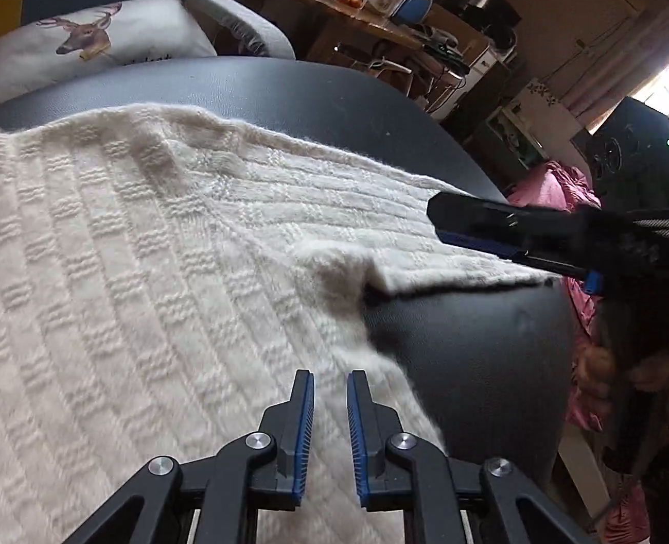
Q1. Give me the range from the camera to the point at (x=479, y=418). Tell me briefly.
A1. It's 18.5 cm away.

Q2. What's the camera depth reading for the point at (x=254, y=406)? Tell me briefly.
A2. Looks like 12.6 cm.

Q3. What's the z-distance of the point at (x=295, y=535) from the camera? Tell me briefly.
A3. It's about 9.9 cm away.

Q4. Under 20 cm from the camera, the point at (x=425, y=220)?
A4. no

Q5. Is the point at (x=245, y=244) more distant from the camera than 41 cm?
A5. no

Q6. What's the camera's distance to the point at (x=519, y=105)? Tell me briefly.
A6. I'd estimate 195.5 cm.

